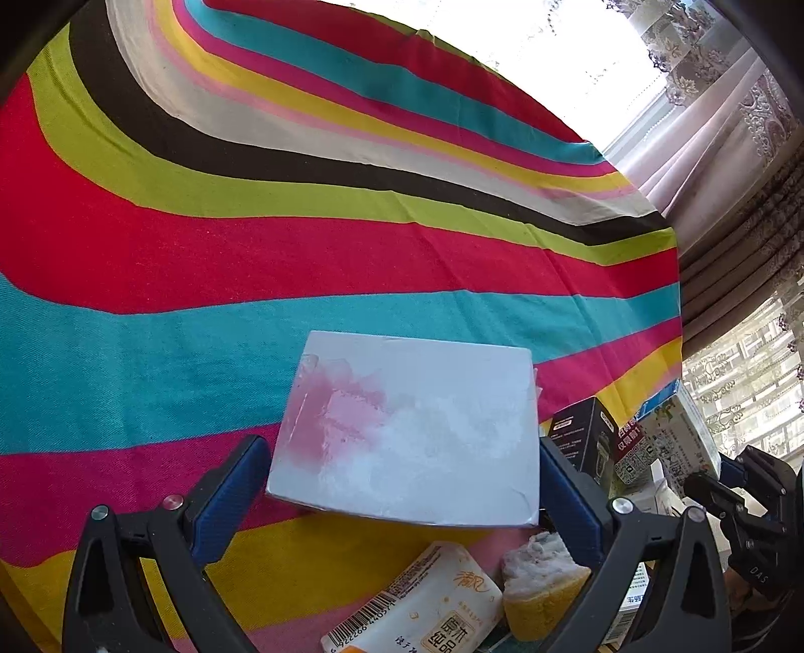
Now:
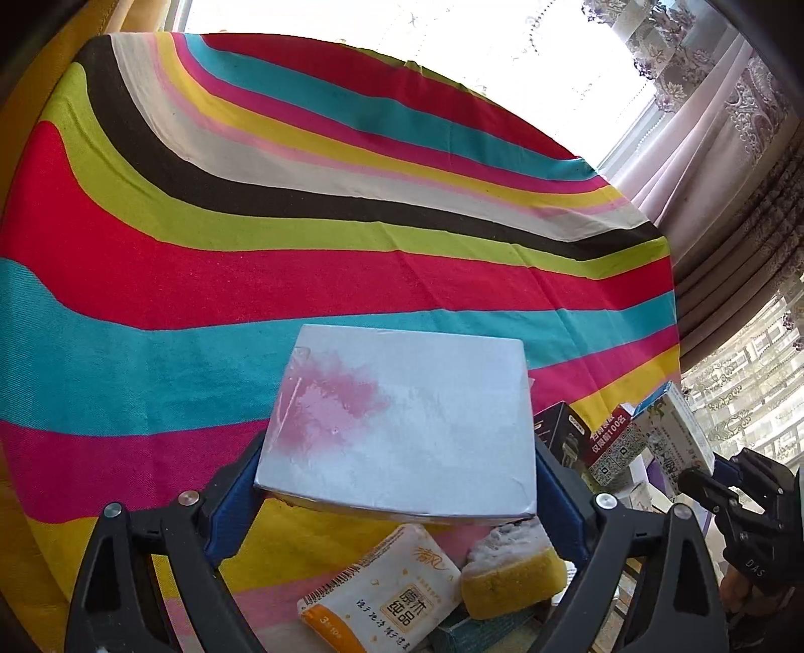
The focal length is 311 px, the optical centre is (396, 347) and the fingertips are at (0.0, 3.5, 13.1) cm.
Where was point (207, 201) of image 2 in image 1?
[199, 162]
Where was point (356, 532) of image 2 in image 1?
[377, 551]
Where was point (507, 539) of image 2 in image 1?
[550, 552]
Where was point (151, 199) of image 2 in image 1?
[133, 159]
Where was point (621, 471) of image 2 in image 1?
[645, 470]
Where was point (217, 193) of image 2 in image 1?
[211, 154]
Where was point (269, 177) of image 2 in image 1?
[270, 139]
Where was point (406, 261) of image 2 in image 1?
[423, 235]
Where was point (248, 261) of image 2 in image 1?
[245, 230]
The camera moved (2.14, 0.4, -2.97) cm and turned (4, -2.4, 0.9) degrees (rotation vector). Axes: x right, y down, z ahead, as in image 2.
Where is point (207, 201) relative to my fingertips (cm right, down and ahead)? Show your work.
In image 1: (199, 162)
Lens distortion: too large to triangulate
Depth ≈ 20.0 cm
Right of the camera ≈ -15.6 cm
Down from the camera ≈ -12.1 cm
From the fingertips = (right, down, depth) - fingertips = (-15.6, -12.1, 20.0) - (0.0, 3.5, 13.1) = (-15.6, -15.6, 6.9) cm
Is that point where the fingertips would close? no
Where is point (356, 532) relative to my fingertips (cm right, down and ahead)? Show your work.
In image 1: (377, 551)
Lens distortion: too large to triangulate
Depth ≈ 14.2 cm
Right of the camera ≈ -2.1 cm
Down from the camera ≈ 9.7 cm
From the fingertips = (right, down, depth) - fingertips = (-2.1, 9.7, 14.2) - (0.0, 3.5, 13.1) = (-2.1, 6.2, 1.1) cm
Is that point where the fingertips would close? no
